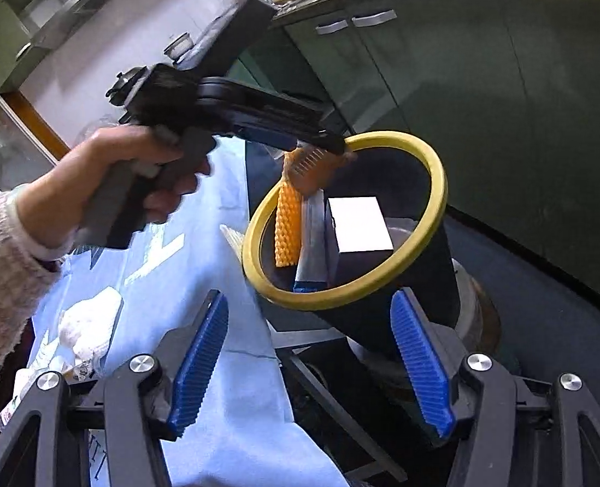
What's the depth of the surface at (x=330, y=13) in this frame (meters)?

0.659

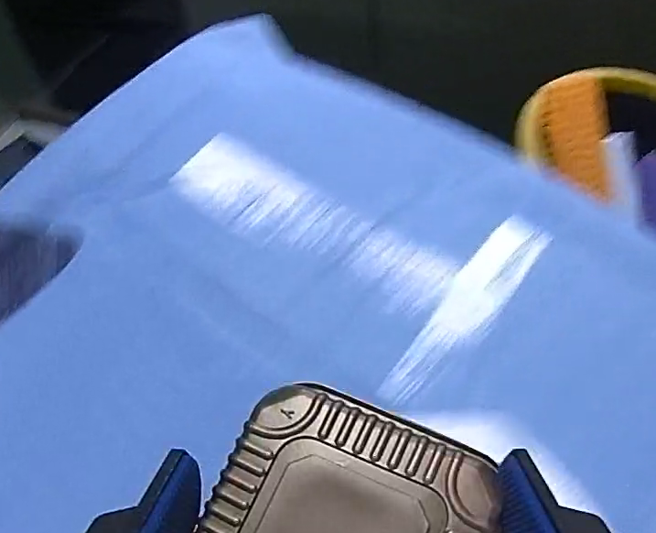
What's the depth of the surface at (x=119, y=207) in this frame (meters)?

0.322

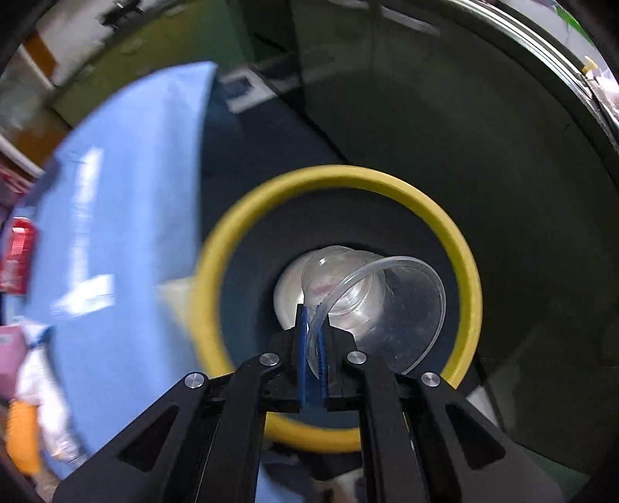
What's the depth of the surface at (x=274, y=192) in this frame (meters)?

0.199

